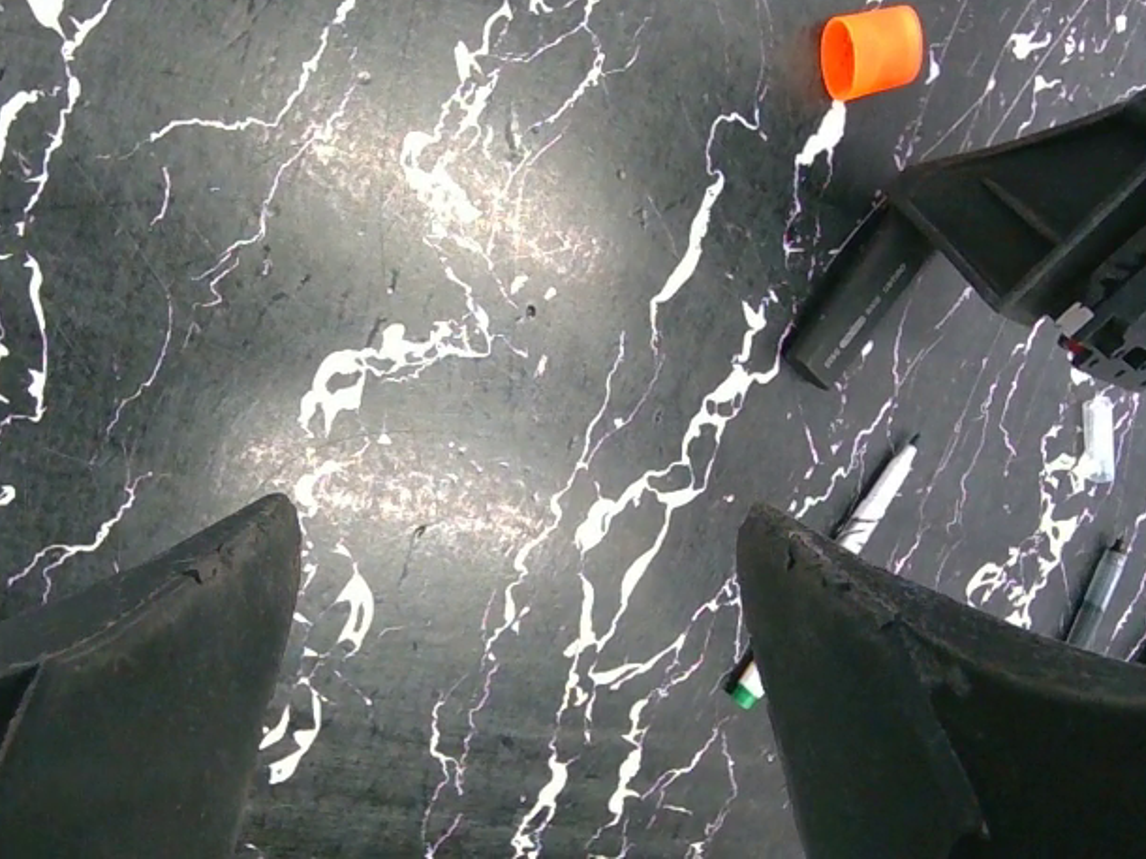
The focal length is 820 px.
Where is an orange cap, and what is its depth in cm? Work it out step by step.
Pixel: (872, 42)
Edges: (821, 62), (923, 43)
Apparent size = √((923 − 821)² + (62 − 43)²) = 104 px
Actual size ≈ 3.6 cm
Depth = focal length × actual size ÷ apparent size = 820 × 3.6 ÷ 104 = 28.4 cm
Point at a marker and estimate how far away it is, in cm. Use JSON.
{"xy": [861, 521], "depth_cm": 33.5}
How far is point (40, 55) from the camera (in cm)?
19.8
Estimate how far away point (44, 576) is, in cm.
22.9
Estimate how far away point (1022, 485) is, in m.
0.379
